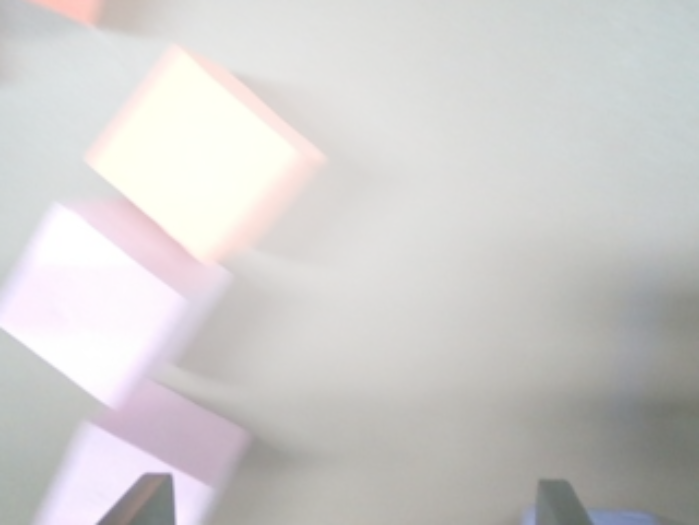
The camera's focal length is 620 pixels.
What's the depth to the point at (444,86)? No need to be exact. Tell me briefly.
It's about 28 cm away.
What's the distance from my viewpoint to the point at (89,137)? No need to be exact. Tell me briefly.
Maybe 31 cm.
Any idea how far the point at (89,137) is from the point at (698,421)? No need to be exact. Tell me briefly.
33 cm
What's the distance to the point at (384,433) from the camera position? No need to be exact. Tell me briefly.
Roughly 31 cm from the viewpoint.
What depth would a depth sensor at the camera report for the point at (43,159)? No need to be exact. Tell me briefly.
It's about 31 cm away.
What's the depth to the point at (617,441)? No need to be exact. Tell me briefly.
Maybe 29 cm.
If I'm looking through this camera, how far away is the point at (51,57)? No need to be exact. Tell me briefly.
Roughly 31 cm.
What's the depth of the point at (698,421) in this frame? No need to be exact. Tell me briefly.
29 cm or so.
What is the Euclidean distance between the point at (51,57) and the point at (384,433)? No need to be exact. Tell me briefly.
approx 24 cm
